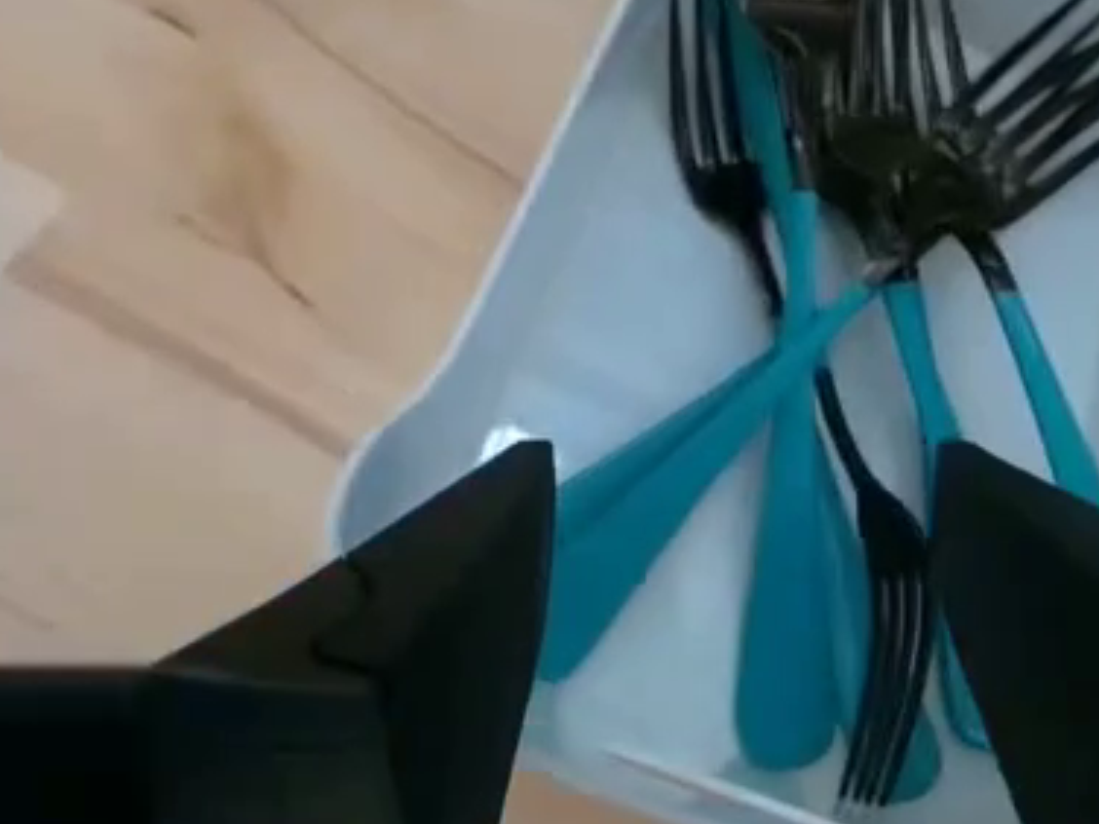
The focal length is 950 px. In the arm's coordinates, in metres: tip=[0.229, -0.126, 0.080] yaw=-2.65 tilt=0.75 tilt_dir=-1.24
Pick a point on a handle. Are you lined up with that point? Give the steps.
Handle: at (603, 553)
Going straight down, the gripper lands at: (656, 566)
Offset right in the picture ≈ -0.010 m
Offset up in the picture ≈ 0.002 m
Picture right, in the arm's axes = (cos(yaw), sin(yaw)) = (cos(-2.65), sin(-2.65)) = (-0.882, -0.472)
Picture up, in the arm's axes = (-sin(yaw), cos(yaw)) = (0.472, -0.882)
Move = offset right × picture right + offset up × picture up = -0.010 × (-0.882, -0.472) + 0.002 × (0.472, -0.882) = (0.010, 0.003) m
Target = tip + move = (0.229, -0.126) + (0.010, 0.003) = (0.239, -0.123) m
Distance to move = √(0.010² + 0.003²) = 0.010 m
Lined up (within 0.02 m)? 0.010 < 0.02, so yes
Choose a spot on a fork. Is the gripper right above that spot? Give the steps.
Fork: at (890, 767)
Going straight down, the gripper lands at: (656, 566)
Offset right in the picture ≈ 0.046 m
Offset up in the picture ≈ -0.036 m
Picture right, in the arm's axes = (cos(yaw), sin(yaw)) = (cos(-2.65), sin(-2.65)) = (-0.882, -0.472)
Picture up, in the arm's axes = (-sin(yaw), cos(yaw)) = (0.472, -0.882)
Move = offset right × picture right + offset up × picture up = 0.046 × (-0.882, -0.472) + (-0.036) × (0.472, -0.882) = (-0.058, 0.010) m
Target = tip + move = (0.229, -0.126) + (-0.058, 0.010) = (0.171, -0.116) m
Distance to move = √((-0.058)² + 0.010²) = 0.059 m
Lined up (within 0.02 m)? 0.059 ≥ 0.02, so no
